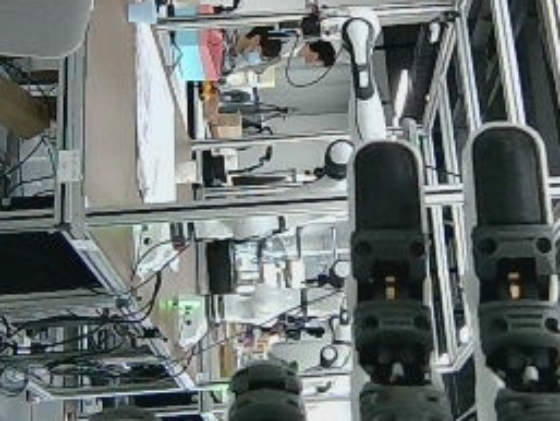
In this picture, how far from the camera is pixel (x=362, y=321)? Looks like 0.231 m.
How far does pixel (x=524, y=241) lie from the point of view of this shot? Maybe 0.228 m.
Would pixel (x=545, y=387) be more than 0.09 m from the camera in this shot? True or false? True
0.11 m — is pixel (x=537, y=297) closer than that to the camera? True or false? False
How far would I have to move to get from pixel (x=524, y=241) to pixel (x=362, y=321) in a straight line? roughly 0.041 m
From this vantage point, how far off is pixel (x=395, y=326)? Its depth is about 0.227 m.
